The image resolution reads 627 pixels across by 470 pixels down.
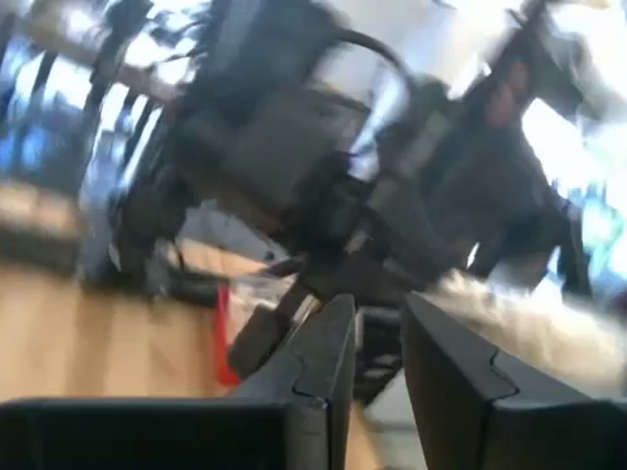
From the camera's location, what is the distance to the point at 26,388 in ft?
1.437

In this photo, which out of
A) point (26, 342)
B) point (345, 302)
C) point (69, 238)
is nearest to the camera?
point (345, 302)

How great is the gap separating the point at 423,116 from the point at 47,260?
556mm

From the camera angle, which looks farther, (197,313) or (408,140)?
(197,313)

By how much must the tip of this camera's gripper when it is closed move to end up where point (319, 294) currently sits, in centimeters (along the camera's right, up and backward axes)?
(-1.5, -1.0, -10.6)

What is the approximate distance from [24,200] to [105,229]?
14.5cm

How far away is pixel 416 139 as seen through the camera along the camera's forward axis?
222 millimetres

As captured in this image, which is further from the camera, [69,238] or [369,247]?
[69,238]

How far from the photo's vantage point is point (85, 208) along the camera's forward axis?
73.8 cm

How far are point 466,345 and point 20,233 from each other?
0.679 metres

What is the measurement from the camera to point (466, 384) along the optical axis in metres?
0.062

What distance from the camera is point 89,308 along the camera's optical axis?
0.566 meters

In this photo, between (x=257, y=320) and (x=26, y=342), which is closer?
(x=257, y=320)

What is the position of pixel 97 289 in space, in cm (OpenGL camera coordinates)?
(-29.7, -7.5, -60.3)

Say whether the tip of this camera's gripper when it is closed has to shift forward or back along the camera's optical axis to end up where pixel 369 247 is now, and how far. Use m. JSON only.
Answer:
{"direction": "forward", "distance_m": 0.104}

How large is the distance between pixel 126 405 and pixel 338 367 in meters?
0.037

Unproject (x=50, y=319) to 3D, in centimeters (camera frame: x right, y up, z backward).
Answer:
(-31.2, -10.1, -52.3)

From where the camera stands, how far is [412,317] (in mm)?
90

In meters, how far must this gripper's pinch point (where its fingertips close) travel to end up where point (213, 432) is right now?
0.078

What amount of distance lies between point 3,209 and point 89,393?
0.341 m

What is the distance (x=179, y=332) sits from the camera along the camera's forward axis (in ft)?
1.999

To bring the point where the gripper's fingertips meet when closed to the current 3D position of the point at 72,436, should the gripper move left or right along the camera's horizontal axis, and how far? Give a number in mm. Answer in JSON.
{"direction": "left", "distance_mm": 38}

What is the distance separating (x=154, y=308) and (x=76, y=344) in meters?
0.126

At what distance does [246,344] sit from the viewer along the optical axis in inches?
8.33

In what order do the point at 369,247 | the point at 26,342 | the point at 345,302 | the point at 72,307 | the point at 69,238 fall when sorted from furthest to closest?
the point at 69,238, the point at 72,307, the point at 26,342, the point at 369,247, the point at 345,302

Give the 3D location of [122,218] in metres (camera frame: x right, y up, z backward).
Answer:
(-0.254, 0.022, -0.584)

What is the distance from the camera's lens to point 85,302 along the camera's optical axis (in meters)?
0.574
